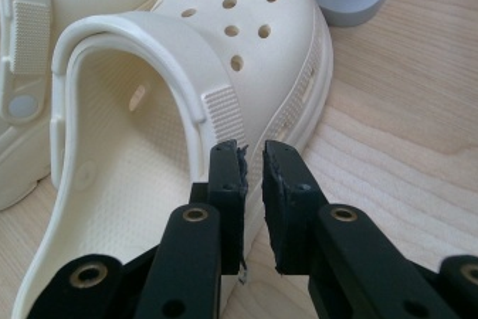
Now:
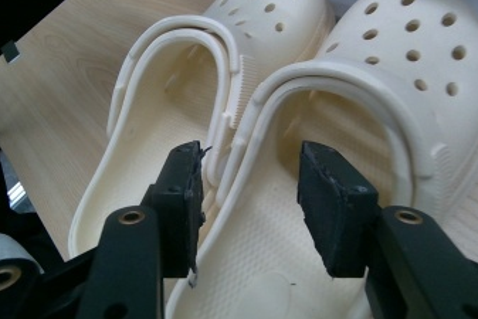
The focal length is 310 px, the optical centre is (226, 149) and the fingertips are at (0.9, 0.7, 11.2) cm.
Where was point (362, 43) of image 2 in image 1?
out of view
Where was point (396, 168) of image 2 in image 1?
[182, 118]
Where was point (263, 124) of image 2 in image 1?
[71, 95]
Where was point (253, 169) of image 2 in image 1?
[80, 144]
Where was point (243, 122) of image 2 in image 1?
[55, 97]
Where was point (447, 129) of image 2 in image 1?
[255, 71]
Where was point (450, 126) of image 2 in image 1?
[259, 68]
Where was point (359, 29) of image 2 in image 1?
out of view
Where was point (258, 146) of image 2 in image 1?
[76, 119]
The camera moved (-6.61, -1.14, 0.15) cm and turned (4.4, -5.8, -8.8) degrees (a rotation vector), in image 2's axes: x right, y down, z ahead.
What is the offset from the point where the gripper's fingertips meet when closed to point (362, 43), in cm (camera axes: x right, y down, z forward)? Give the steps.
Same point in image 1: out of view, so can't triangulate
Depth ~ 16.4 cm
Right of the camera = (x - centre x) * depth / focal length = (362 - 226) * 16.4 / 310 = 7.2 cm
Down from the camera = (y - centre y) * depth / focal length = (43 - 149) * 16.4 / 310 = -5.6 cm
From the fingertips = (right, down, depth) - fingertips = (7.2, -5.6, 16.4) - (0.9, 0.7, 11.2) = (6.3, -6.3, 5.2) cm
Would the fingertips close on that exact spot? no
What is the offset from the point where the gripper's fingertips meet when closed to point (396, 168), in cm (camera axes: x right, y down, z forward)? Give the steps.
Same point in image 1: (182, 118)
Lens distortion: small
With the camera's turn undone = (182, 118) rotated by (-4.4, 5.8, 8.8) degrees = (217, 138)
Shift in x = 217 - 396 = -179 px
Pixels from centre = 217 - 226 = -9 px
Depth = (focal length * move right - pixels from centre * move ahead) / shift = (310 * (-6.61) - (-9) * 0.15) / (-179) = (-2049.1 - (-1.35)) / (-179) = -2047.75 / (-179) = 11.4 cm
Right of the camera = (x - centre x) * depth / focal length = (396 - 226) * 11.4 / 310 = 6.3 cm
Down from the camera = (y - centre y) * depth / focal length = (168 - 149) * 11.4 / 310 = 0.7 cm
From the fingertips = (right, down, depth) - fingertips = (6.3, 0.7, 11.4) - (0.9, 0.7, 11.2) = (5.4, 0.0, 0.2) cm
Would the fingertips close on that exact spot? no
